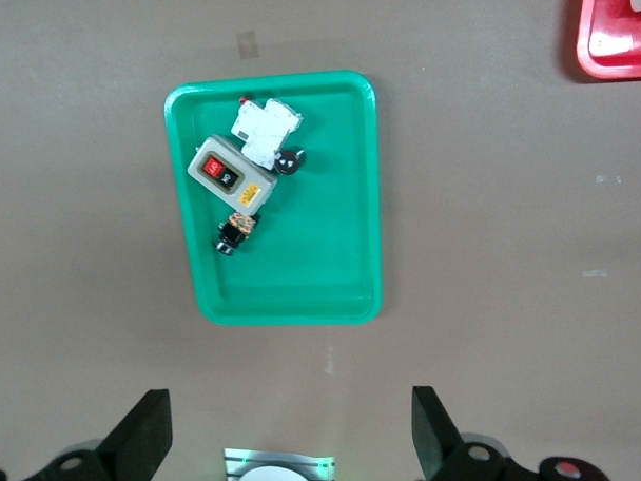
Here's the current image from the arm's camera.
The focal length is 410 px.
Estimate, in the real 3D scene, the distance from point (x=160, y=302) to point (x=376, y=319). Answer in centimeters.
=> Approx. 33.2 cm.
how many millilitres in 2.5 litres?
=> 2500 ml
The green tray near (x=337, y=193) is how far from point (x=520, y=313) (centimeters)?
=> Approx. 30.8 cm.
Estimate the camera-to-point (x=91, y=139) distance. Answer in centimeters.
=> Approx. 55.9 cm.
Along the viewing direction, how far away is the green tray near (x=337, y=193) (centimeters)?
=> Approx. 54.5 cm.
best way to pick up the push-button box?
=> grip the casing sides, avoid pressing the buttons
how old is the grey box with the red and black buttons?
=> Can't tell its age from the photo.
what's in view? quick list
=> green tray, electrical parts, part of a red tray, dark gripper fingers
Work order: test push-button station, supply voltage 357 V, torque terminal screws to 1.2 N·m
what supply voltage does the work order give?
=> The work order gives 357 V.
